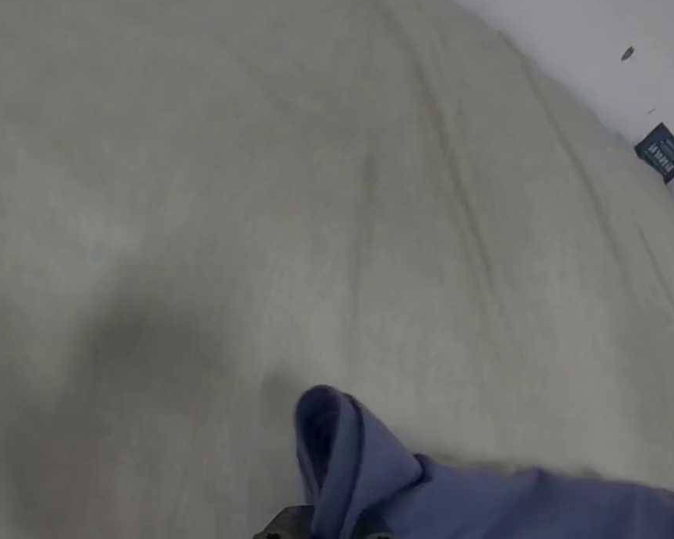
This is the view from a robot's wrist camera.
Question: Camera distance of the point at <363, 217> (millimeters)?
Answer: 226 mm or so.

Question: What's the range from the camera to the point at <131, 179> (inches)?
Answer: It's roughly 6.8 in from the lens.

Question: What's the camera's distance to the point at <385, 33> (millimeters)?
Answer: The point at <385, 33> sits about 398 mm away.

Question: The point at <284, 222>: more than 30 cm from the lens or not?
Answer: No.

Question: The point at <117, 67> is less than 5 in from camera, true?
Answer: No.

